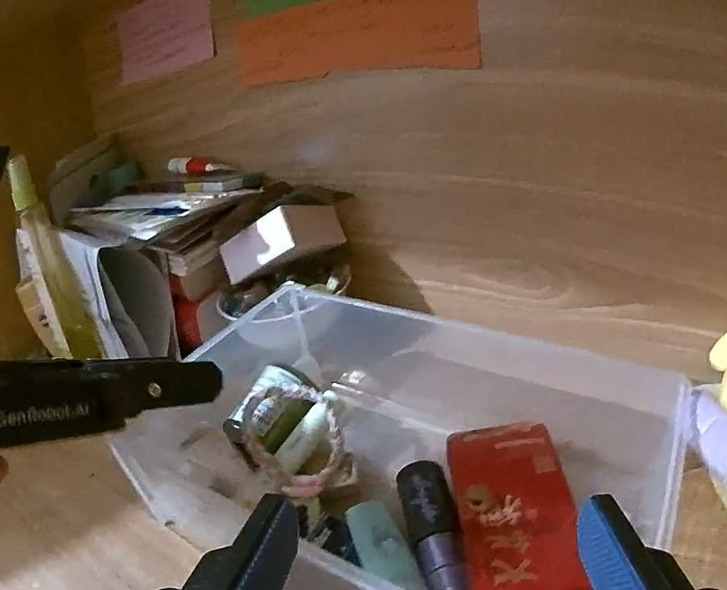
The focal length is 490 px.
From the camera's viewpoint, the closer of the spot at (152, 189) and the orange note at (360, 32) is the orange note at (360, 32).
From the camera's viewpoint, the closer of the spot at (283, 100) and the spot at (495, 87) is the spot at (495, 87).
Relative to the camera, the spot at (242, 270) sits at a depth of 37.8cm.
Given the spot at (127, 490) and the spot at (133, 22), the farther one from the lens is the spot at (133, 22).
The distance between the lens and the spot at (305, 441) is 26.3cm.
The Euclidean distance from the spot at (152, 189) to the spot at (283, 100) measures 15.1cm.
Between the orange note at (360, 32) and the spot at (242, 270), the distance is 20.1cm.
